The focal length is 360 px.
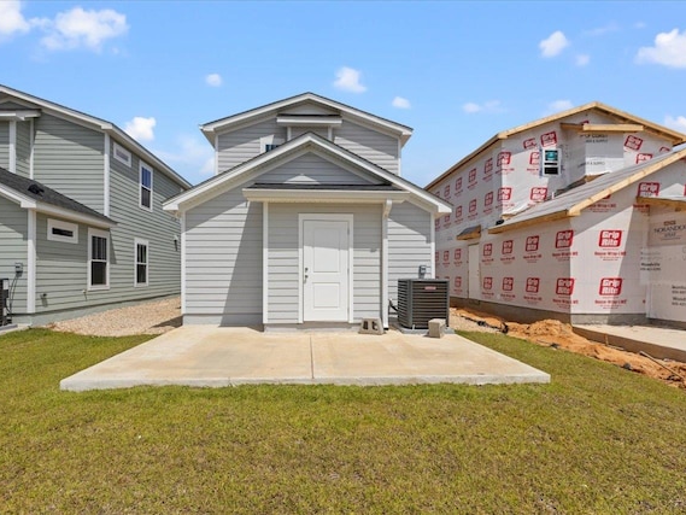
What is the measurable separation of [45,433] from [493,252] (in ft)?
45.4

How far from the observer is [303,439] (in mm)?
3226

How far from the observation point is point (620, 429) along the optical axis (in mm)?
3589

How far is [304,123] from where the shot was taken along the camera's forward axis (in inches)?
472

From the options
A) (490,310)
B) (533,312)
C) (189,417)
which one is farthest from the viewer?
(490,310)

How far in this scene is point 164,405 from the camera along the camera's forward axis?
12.7ft

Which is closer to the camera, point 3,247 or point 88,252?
point 3,247

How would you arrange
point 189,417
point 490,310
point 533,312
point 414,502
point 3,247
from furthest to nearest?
point 490,310 → point 533,312 → point 3,247 → point 189,417 → point 414,502

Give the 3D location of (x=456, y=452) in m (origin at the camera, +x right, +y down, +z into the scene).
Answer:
(0.95, 1.64, 3.06)

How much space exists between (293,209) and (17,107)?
11.3 meters

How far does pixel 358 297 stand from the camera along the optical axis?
317 inches

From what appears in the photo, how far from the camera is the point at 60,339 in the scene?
7737 millimetres

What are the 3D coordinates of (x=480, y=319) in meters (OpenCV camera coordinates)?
(4.54, 2.04, 12.11)

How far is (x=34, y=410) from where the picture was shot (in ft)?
12.5

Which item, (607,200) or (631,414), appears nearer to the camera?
(631,414)

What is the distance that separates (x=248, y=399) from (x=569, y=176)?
1526 centimetres

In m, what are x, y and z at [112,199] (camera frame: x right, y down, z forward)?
(-8.07, -2.03, 12.47)

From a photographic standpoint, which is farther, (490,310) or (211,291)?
(490,310)

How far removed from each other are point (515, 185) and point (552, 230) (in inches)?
164

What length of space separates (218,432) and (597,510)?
116 inches

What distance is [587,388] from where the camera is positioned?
4795 millimetres

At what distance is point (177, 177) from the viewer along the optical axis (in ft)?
56.2

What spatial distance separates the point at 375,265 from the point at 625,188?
735cm
